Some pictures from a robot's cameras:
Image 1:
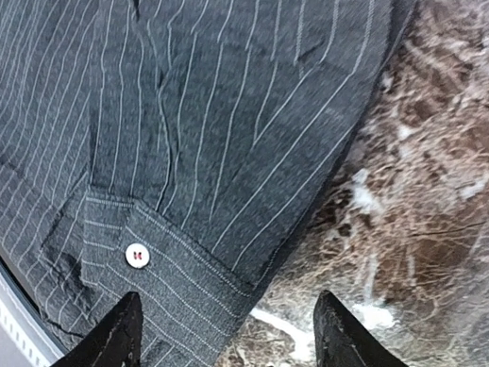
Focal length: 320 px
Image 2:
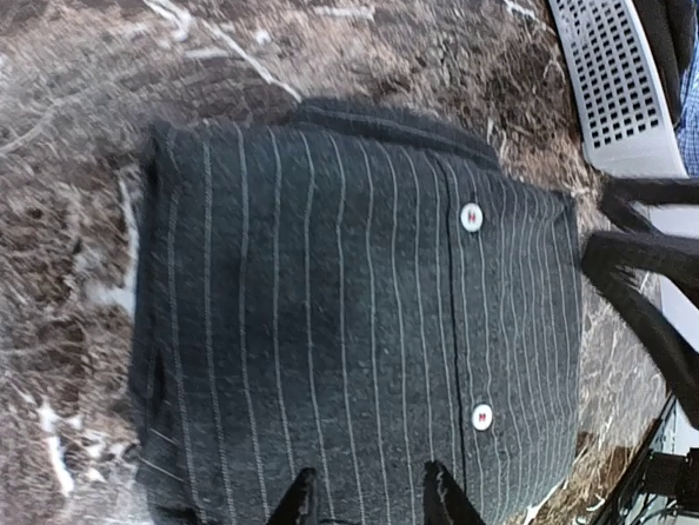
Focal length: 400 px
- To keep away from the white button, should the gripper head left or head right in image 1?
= right
